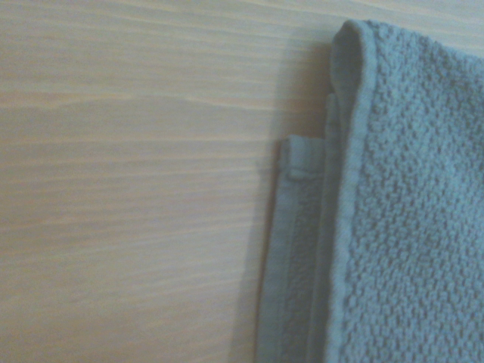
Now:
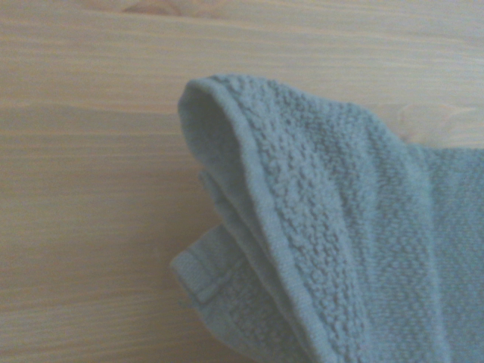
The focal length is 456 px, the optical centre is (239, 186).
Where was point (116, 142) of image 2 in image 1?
[240, 152]
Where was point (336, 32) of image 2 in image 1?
[458, 16]
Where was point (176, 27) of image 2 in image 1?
out of view
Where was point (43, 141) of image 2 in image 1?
[150, 152]
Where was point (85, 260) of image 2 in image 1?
[209, 319]
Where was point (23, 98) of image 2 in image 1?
[121, 88]
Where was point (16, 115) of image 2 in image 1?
[112, 113]
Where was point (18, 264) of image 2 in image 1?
[123, 334]
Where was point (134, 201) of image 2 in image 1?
[262, 233]
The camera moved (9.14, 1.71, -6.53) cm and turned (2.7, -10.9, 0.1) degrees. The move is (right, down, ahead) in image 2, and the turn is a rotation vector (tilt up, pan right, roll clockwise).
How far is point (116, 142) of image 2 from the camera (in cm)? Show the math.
In image 1: (240, 152)
Lens distortion: small
Corrected for the turn = (240, 152) rotated by (-2.7, 10.9, -0.1) degrees = (328, 173)
Disparity in x = 328 − 116 = 212 px
Pixels from centre = 328 − 239 = 89 px
Depth = (focal length × move right − pixels from centre × move ahead) ÷ disparity = (456 × 9.14 − 89 × (-6.53)) ÷ 212 = (4167.84 − (-581.17)) ÷ 212 = 4749.01 ÷ 212 = 22.4 cm
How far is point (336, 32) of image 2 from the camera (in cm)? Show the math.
In image 1: (458, 16)
Lens distortion: small
Corrected for the turn = (458, 16) rotated by (-2.7, 10.9, -0.1) degrees = (571, 21)
Disparity in x = 571 − 336 = 235 px
Pixels from centre = 571 − 239 = 332 px
Depth = (focal length × move right − pixels from centre × move ahead) ÷ disparity = (456 × 9.14 − 332 × (-6.53)) ÷ 235 = (4167.84 − (-2167.96)) ÷ 235 = 6335.8 ÷ 235 = 27.0 cm
